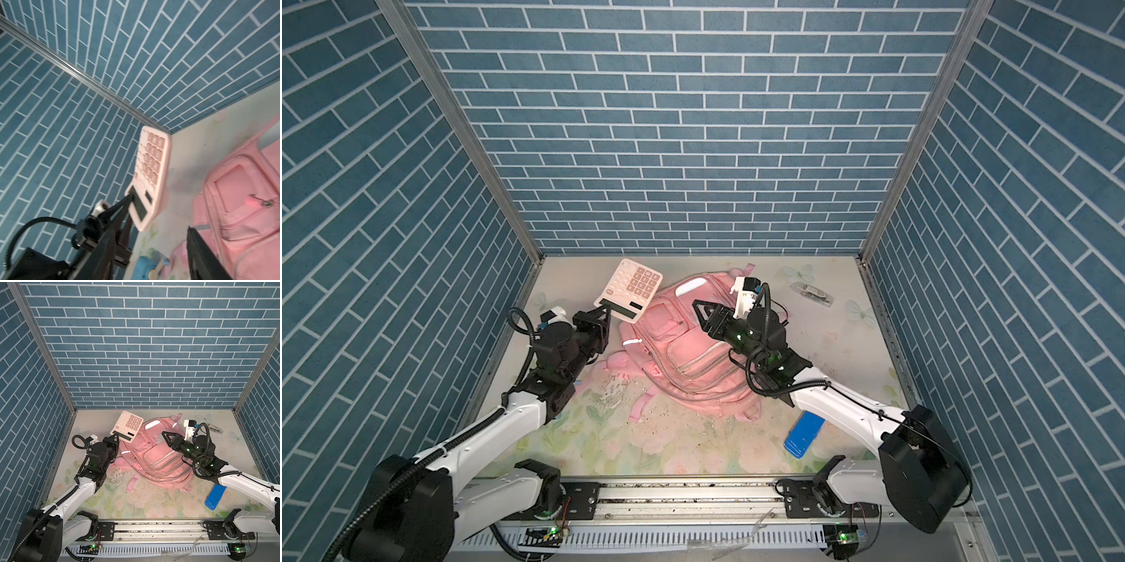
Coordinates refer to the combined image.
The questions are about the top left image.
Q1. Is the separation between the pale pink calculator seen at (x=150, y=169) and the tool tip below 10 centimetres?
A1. no

